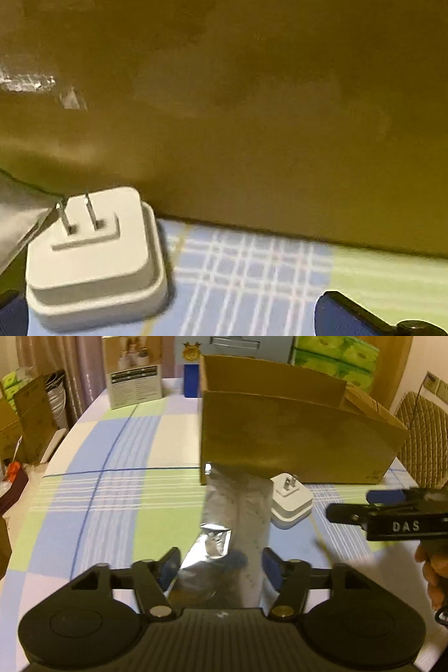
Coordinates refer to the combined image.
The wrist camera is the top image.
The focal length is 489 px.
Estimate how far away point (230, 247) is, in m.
0.24
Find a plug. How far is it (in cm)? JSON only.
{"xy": [102, 271], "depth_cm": 20.1}
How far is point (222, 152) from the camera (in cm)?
20.3
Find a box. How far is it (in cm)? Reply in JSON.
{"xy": [271, 121], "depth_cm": 18.3}
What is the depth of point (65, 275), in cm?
20.2
